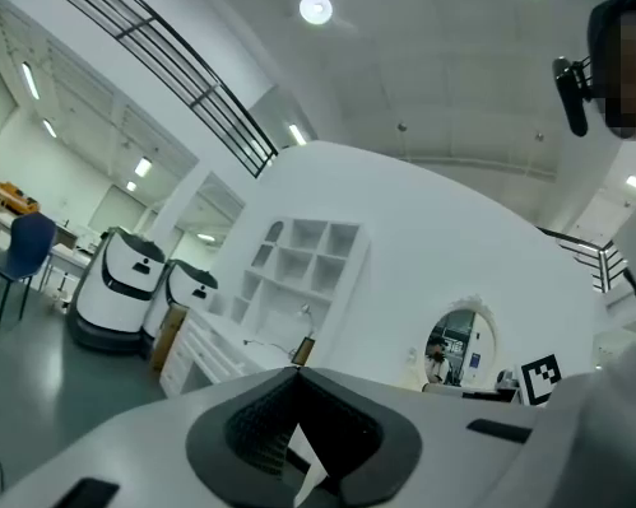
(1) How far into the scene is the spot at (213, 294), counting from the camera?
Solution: 1915 millimeters, roughly.
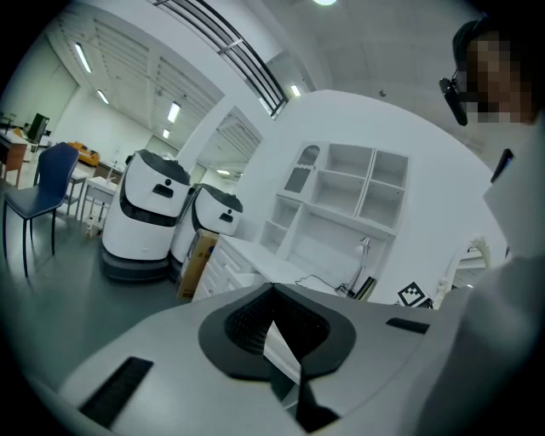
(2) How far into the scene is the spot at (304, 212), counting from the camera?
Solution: 1067 millimeters, roughly.
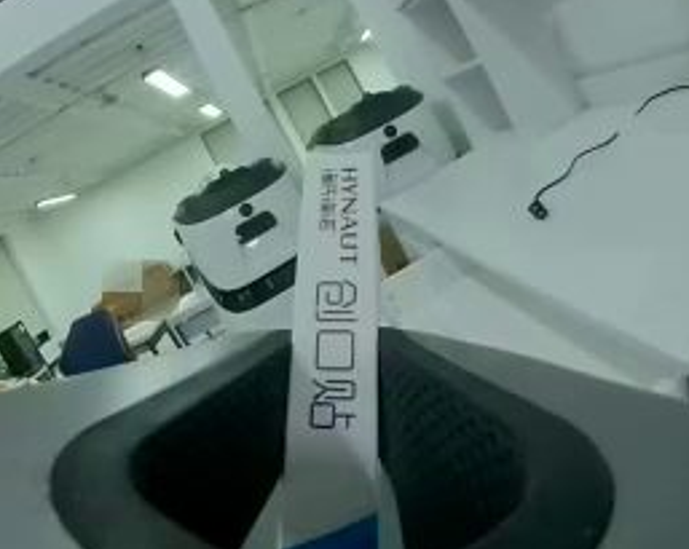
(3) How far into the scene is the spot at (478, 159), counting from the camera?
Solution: 1068 millimeters, roughly.
